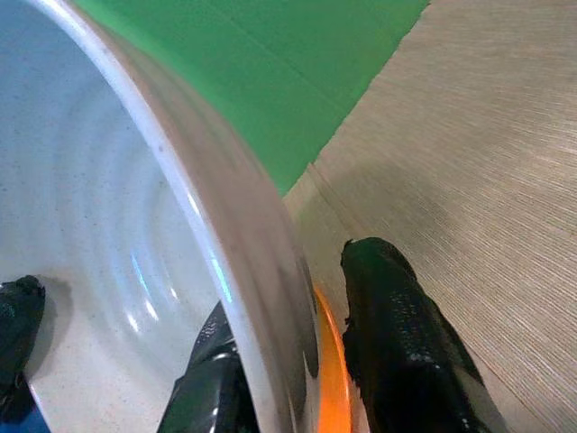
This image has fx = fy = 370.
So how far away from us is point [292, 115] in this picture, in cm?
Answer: 38.2cm
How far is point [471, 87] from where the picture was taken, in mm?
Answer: 284mm
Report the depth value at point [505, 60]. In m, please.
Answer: 0.268m
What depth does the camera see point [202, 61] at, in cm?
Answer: 34.3cm
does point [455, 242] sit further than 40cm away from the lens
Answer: No
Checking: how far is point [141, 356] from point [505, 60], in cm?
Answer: 30.3cm
